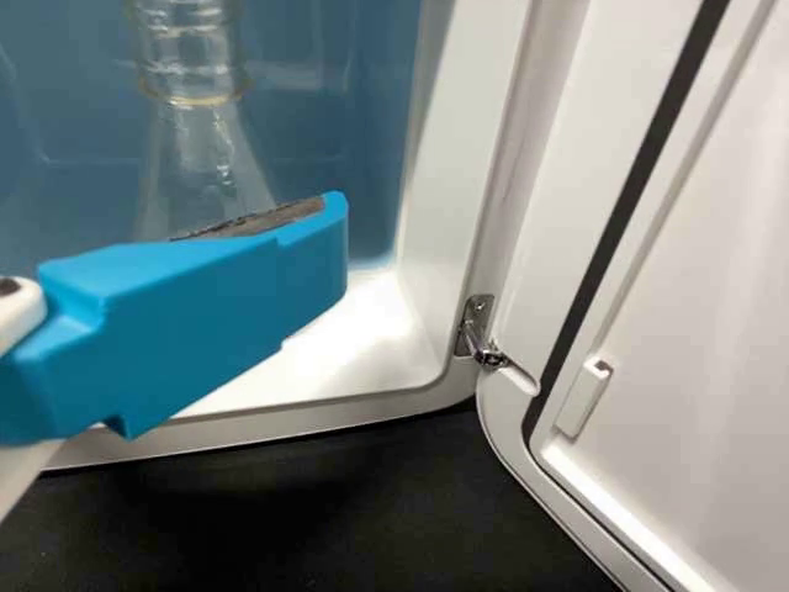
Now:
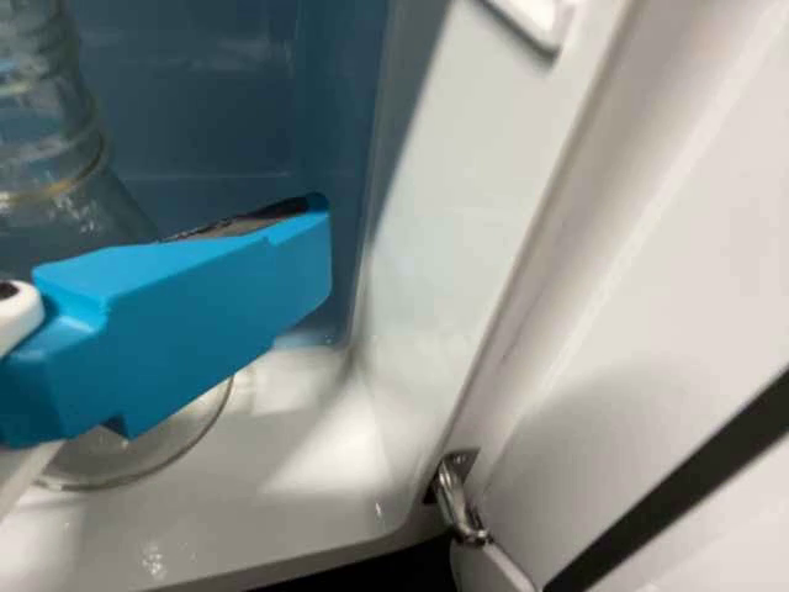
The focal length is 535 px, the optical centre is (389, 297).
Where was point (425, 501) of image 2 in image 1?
[457, 351]
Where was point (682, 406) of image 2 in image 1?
[603, 184]
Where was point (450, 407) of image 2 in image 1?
[469, 249]
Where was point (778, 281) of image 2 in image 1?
[636, 82]
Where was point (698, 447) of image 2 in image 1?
[614, 208]
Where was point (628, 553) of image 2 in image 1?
[587, 313]
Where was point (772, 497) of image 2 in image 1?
[656, 225]
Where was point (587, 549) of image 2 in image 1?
[564, 327]
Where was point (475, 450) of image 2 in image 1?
[488, 296]
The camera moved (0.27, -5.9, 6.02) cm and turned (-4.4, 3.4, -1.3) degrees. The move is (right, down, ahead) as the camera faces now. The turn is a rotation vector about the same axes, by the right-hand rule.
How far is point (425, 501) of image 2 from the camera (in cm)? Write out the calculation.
In image 1: (457, 351)
Lens distortion: small
With the camera's turn undone = (457, 351) rotated by (4.4, -3.4, 1.3) degrees = (424, 311)
Shift in y = 311 − 501 = -190 px
Pixels from centre = 311 − 297 = 14 px
Depth = (focal length × move down − pixels from centre × move ahead) / shift = (535 × (-5.9) − 14 × 6.02) / (-190) = (-3156.5 − 84.28) / (-190) = -3240.78 / (-190) = 17.1 cm
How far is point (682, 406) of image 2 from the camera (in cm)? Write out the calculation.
In image 1: (603, 184)
Lens distortion: small
With the camera's turn undone = (603, 184) rotated by (4.4, -3.4, 1.3) degrees = (574, 148)
Shift in y = 148 − 406 = -258 px
Pixels from centre = 148 − 297 = -149 px
Depth = (focal length × move down − pixels from centre × move ahead) / shift = (535 × (-5.9) − (-149) × 6.02) / (-258) = (-3156.5 − (-896.98)) / (-258) = -2259.52 / (-258) = 8.8 cm
